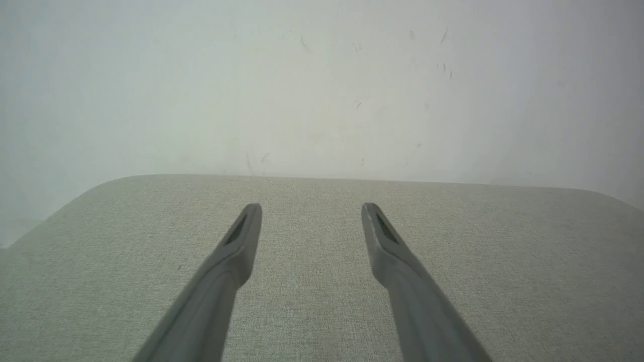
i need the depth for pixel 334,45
466 mm.

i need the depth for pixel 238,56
470 mm.

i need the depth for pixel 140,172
593 mm.

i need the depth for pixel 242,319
204 mm.

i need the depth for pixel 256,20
440 mm.

